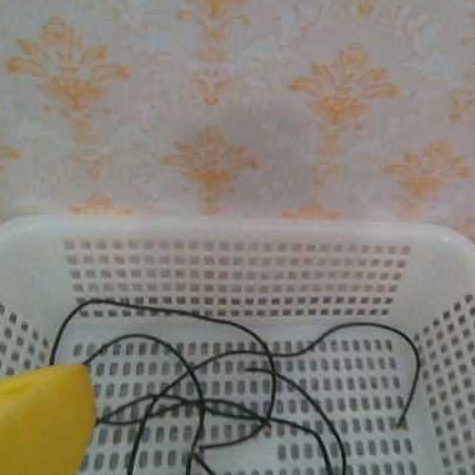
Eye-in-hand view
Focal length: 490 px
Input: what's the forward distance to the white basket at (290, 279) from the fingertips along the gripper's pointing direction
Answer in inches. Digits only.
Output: 10
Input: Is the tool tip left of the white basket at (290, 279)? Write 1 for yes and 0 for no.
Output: 0
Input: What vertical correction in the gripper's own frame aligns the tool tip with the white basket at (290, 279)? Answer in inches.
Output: 6 down
